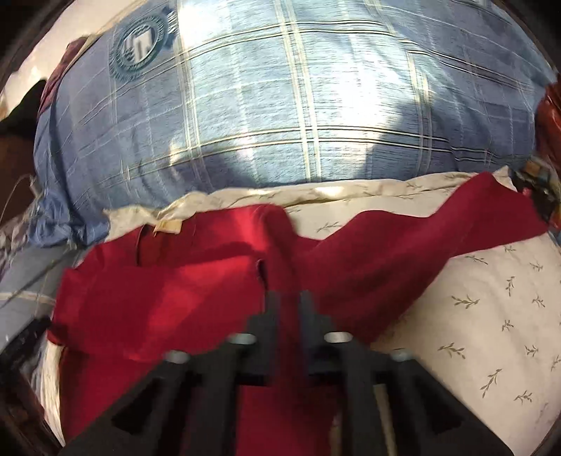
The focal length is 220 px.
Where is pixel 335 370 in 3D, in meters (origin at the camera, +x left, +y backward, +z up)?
(-0.018, -0.063, -0.046)

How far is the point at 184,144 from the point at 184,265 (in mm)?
180

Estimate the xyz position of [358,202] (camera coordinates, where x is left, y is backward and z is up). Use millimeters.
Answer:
(-86, -235, 40)

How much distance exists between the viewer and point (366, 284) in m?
0.143

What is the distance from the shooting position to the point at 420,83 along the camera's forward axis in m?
0.177

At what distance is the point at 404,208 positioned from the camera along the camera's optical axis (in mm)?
215

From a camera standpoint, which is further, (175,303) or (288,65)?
(288,65)

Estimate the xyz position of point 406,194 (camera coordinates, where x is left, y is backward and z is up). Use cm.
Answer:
(-15.7, -24.0, 5.6)

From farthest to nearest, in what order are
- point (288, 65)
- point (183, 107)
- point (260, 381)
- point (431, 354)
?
point (183, 107), point (288, 65), point (431, 354), point (260, 381)

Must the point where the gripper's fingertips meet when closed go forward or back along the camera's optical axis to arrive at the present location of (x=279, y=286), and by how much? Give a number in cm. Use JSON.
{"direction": "forward", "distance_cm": 2.5}

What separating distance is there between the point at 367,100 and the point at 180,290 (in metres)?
0.292

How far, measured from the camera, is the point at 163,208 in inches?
12.83

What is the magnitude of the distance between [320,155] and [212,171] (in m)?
0.150

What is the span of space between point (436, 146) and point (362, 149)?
11.0 cm

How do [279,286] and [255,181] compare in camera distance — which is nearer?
[279,286]

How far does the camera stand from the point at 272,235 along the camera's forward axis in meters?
0.196

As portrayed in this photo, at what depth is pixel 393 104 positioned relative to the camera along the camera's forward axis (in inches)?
8.04

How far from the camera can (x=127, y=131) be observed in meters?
0.255

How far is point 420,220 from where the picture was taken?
0.590ft

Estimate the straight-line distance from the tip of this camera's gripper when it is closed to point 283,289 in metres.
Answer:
0.023

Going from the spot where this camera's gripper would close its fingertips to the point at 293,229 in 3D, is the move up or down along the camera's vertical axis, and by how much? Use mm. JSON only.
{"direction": "up", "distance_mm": 46}

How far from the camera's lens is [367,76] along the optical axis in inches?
7.63

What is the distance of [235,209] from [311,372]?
0.689ft

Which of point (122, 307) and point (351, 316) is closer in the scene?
point (351, 316)

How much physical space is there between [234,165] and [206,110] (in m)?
0.090

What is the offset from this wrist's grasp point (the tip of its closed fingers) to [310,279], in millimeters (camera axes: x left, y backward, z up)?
(-19, -30, 6)

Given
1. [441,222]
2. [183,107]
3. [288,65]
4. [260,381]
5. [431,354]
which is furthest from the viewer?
[183,107]
